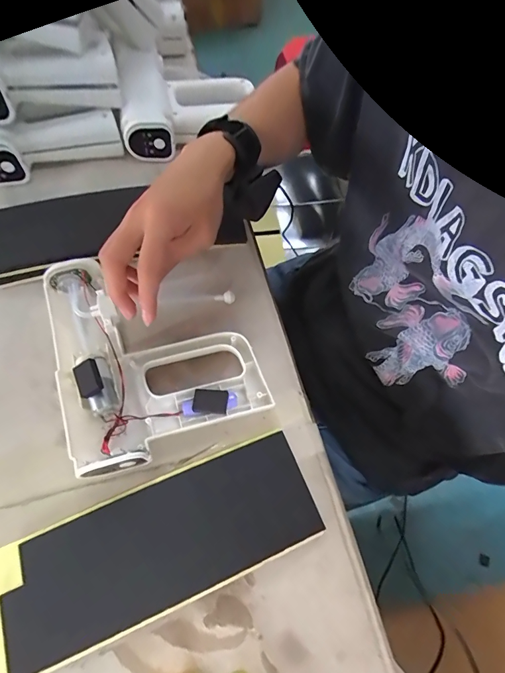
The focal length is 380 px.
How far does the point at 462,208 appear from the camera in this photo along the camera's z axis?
0.29 m

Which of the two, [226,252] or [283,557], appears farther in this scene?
[226,252]

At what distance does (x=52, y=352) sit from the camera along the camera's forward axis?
1.283 feet

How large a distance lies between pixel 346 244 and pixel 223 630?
17.20 inches

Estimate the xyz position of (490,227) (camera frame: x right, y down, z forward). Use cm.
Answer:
(16.7, -7.6, 26.8)

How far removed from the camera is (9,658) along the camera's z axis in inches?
11.25

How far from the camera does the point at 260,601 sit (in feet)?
1.02

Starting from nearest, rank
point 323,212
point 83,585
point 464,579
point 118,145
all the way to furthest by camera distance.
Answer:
point 83,585 → point 118,145 → point 464,579 → point 323,212

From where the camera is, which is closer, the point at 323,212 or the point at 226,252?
the point at 226,252

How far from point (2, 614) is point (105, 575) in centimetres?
8.5

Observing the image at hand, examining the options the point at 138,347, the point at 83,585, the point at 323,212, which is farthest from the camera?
the point at 323,212

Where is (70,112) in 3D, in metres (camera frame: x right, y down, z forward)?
(-0.217, -0.268, 0.456)

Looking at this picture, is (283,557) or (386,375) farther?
(386,375)

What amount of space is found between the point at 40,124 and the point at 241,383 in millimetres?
385

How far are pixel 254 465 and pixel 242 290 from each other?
0.19 meters

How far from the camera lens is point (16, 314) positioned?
0.42m

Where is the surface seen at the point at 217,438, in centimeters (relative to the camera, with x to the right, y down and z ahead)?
(-3.3, 9.8, 36.6)

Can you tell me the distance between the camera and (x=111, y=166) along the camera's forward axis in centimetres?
48.2

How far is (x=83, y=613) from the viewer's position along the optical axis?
0.29 m

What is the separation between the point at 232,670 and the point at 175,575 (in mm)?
80

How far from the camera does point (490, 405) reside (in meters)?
0.37

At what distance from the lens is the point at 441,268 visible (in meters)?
0.33

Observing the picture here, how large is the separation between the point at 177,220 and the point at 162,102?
28.2 centimetres
